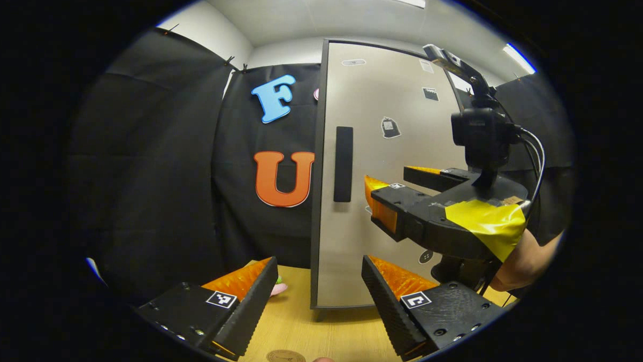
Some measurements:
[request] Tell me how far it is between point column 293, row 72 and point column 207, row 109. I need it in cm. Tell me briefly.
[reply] I'd say 55.1 cm.
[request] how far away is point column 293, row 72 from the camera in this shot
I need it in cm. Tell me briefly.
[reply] About 82.6 cm from the camera.
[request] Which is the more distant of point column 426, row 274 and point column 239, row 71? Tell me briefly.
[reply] Point column 239, row 71 is more distant.
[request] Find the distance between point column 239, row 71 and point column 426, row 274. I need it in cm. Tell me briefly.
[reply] I'd say 144.0 cm.
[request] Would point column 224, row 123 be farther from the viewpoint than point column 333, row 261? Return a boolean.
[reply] true
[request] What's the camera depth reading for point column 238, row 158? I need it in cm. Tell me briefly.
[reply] 79.6 cm from the camera.
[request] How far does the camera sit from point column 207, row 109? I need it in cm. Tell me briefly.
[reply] I'd say 68.2 cm.
